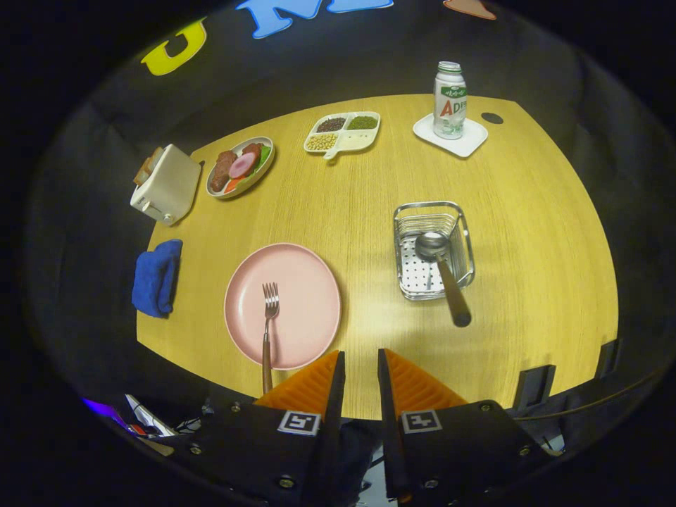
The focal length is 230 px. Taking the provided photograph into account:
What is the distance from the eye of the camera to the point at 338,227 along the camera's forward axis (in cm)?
36.3

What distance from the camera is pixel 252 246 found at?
15.94 inches

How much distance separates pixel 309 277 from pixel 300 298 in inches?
1.52

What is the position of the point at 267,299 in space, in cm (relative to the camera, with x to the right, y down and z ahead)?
(-11.3, 8.3, 34.3)

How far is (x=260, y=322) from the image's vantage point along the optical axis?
33.2cm

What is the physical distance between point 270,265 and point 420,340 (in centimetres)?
26.0

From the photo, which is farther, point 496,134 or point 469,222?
point 496,134

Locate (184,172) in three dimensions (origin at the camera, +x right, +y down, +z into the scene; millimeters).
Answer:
(-447, -263, 494)

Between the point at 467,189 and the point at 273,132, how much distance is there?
546mm

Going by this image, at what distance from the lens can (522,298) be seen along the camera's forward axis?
8.82 inches

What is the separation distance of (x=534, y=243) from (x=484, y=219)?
9.4 centimetres

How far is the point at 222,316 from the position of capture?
0.372 m

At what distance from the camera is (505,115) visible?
343 mm

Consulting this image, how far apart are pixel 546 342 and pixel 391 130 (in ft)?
1.765

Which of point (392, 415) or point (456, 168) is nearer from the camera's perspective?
point (392, 415)

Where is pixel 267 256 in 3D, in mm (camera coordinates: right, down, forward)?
(-116, 6, 359)

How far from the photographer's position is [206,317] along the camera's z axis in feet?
1.261

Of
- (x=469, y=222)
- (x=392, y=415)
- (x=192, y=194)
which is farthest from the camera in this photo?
(x=192, y=194)

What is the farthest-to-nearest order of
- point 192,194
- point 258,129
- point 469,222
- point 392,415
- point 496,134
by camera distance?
point 258,129, point 192,194, point 496,134, point 469,222, point 392,415

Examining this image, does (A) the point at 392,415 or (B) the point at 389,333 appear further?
(B) the point at 389,333

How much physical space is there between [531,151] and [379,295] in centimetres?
46.7

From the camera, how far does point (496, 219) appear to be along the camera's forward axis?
28.0 centimetres

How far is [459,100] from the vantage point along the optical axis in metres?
0.248
